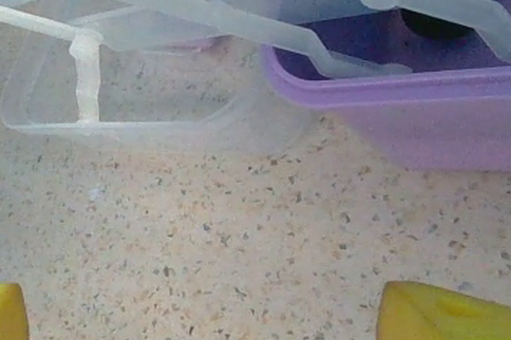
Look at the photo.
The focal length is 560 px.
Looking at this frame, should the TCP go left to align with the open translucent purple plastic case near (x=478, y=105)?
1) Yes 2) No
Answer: 2) No
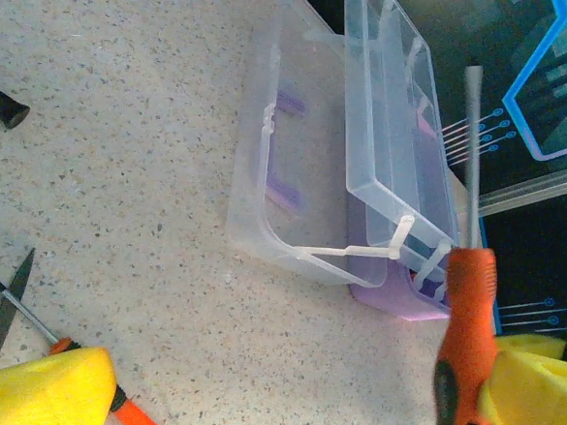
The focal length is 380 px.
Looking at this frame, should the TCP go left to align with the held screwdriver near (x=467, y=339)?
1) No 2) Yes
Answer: 1) No
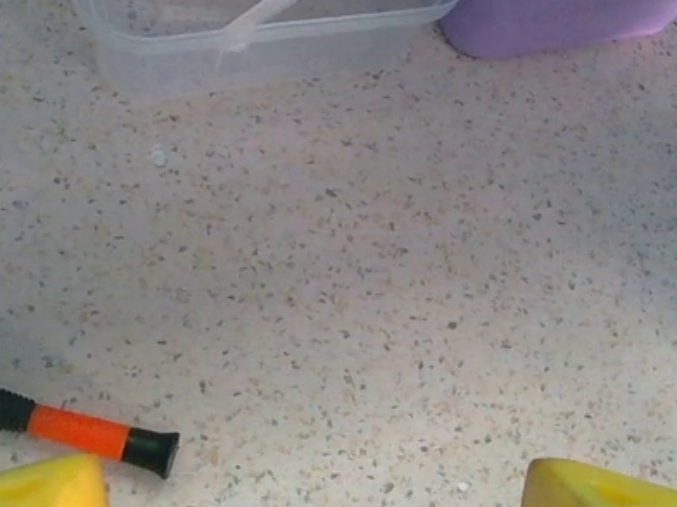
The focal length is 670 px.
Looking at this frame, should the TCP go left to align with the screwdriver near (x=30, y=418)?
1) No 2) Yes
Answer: 2) Yes
